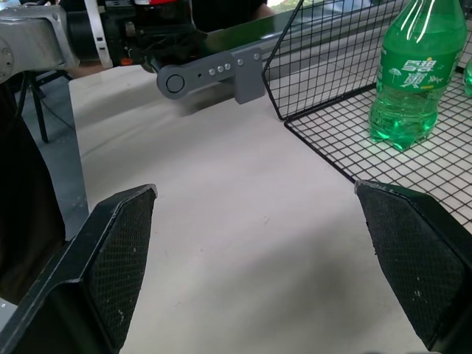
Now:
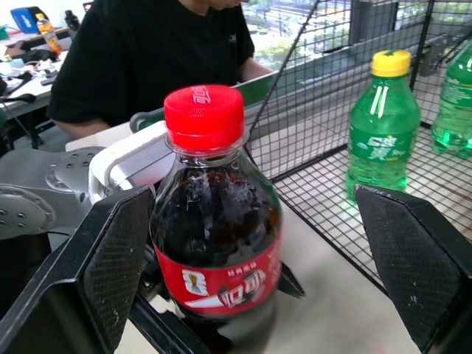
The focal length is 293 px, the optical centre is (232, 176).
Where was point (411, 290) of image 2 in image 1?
on the gripper
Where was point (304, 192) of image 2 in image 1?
[322, 131]
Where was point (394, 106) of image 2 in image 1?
[437, 23]
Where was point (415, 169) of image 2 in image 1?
[443, 111]
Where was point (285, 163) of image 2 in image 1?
[303, 102]
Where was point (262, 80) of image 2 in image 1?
[280, 15]
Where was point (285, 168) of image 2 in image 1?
[302, 107]
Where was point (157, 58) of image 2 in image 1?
out of view
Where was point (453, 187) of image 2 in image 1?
out of view
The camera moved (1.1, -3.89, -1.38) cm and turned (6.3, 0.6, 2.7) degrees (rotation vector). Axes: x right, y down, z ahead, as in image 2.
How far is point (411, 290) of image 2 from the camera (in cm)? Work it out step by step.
Match in image 1: it moves with the camera, so can't triangulate
Estimated depth ≈ 7.2 cm
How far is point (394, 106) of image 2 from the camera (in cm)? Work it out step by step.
Match in image 1: (437, 23)
Lens distortion: small
With the camera's turn undone = (437, 23) rotated by (-6.3, -0.6, -2.7) degrees = (416, 54)
Parallax in y = 54 − 106 = -52 px
Pixels from centre = 54 − 176 = -122 px
Depth = (focal length × move down − pixels from centre × move ahead) ÷ parallax = (293 × (-3.89) − (-122) × (-1.38)) ÷ (-52) = (-1139.77 − 168.36) ÷ (-52) = -1308.13 ÷ (-52) = 25.2 cm
